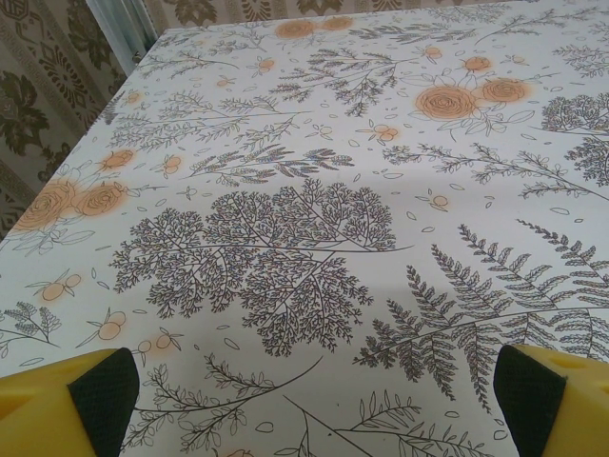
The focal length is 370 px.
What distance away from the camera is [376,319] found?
0.166 m

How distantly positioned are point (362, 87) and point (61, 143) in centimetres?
28.4

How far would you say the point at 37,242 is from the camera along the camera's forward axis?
226mm

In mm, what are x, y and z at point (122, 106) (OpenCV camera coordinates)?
(-158, -105, 313)

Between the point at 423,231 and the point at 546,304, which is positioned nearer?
the point at 546,304

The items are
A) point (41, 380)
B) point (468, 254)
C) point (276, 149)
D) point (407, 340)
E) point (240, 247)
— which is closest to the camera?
point (41, 380)

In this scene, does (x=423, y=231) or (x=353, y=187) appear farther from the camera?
(x=353, y=187)

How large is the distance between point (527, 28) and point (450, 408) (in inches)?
12.34

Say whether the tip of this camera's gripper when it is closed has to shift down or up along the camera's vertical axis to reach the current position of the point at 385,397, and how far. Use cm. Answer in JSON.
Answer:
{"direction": "down", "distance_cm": 3.2}

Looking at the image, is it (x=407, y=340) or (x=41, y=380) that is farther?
(x=407, y=340)

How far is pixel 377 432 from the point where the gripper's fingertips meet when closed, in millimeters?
66

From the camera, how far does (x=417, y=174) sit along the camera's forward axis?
8.57 inches

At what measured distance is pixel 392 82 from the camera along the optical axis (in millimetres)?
280

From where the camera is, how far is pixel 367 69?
0.973 ft

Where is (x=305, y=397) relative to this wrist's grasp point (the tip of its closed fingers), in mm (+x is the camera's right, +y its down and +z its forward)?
(-3, 34, 56)

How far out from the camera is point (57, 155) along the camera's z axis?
0.345 metres

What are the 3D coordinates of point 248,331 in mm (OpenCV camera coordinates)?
(-27, 47, 171)

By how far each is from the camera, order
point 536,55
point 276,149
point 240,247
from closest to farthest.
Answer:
point 240,247 → point 276,149 → point 536,55

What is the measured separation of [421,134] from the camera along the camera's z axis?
0.239 metres

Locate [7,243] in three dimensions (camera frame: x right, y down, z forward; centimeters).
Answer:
(-18.8, 0.9, 23.0)

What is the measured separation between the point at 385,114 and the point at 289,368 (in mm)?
182

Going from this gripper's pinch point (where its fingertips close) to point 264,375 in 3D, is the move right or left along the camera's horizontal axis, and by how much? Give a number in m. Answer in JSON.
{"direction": "left", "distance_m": 0.020}

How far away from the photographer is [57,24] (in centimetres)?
33.9

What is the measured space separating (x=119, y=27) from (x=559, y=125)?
423 millimetres

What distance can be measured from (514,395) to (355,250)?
0.366 feet

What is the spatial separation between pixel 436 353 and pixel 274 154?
0.513 feet

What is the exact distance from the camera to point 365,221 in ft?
0.659
